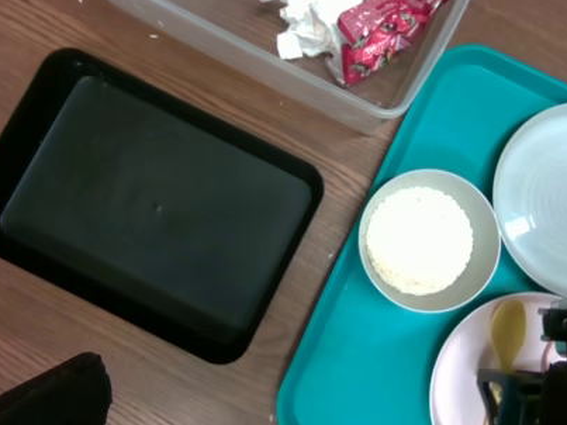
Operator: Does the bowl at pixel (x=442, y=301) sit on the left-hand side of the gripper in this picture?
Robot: No.
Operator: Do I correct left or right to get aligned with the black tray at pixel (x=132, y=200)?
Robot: Going by the photo, left.
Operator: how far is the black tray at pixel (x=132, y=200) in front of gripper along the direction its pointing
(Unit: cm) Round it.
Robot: About 31 cm along the axis.
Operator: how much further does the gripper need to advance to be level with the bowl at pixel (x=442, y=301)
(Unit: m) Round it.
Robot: Approximately 0.26 m.
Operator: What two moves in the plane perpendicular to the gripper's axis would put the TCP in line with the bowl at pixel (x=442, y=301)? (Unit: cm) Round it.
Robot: Move the gripper 10 cm right and 17 cm down.
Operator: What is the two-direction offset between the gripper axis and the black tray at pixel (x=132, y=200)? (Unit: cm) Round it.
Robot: It's 18 cm left and 10 cm down.
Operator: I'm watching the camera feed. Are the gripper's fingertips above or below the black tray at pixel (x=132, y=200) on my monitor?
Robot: In the frame, the gripper's fingertips are below the black tray at pixel (x=132, y=200).
